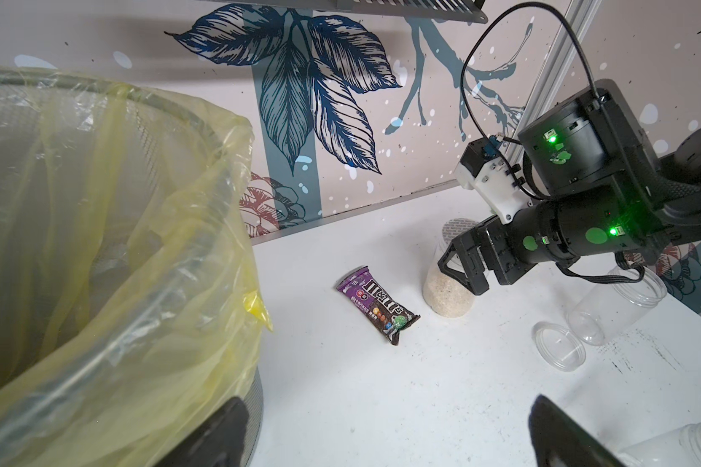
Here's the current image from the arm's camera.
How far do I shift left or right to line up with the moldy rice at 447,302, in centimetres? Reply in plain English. To line the gripper up with the moldy rice at 447,302, it needs to move 9.1 cm right.
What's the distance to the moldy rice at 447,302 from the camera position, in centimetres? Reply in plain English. From the viewpoint of this photo, the moldy rice at 447,302 is 41.6 cm away.
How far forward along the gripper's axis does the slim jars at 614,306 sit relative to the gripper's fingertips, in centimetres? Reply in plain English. Moving straight along its axis, the tool tip reaches the level of the slim jars at 614,306 after 25.3 cm.
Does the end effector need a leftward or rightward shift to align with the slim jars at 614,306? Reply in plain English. Compared with the jaws, the slim jars at 614,306 are off to the right.
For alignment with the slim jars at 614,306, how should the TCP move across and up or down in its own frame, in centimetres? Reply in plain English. The in-plane displacement from the gripper axis to the slim jars at 614,306 amounts to 31.7 cm right and 15.8 cm down.
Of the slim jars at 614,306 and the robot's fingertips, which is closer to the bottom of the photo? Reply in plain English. The robot's fingertips are nearer the bottom of the photo than the slim jars at 614,306.
